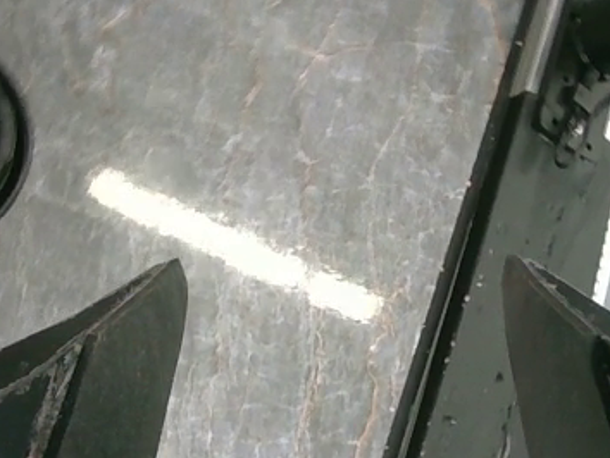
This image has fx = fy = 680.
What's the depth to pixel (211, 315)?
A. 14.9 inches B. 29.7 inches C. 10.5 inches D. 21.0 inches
A. 14.9 inches

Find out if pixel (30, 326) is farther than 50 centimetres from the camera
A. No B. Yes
A. No

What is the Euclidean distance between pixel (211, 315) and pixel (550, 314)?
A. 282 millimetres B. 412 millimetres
A. 282 millimetres

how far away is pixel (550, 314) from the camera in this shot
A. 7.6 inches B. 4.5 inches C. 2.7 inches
B. 4.5 inches

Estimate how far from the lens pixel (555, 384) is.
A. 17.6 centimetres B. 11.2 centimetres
B. 11.2 centimetres

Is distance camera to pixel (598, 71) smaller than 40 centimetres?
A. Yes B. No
B. No

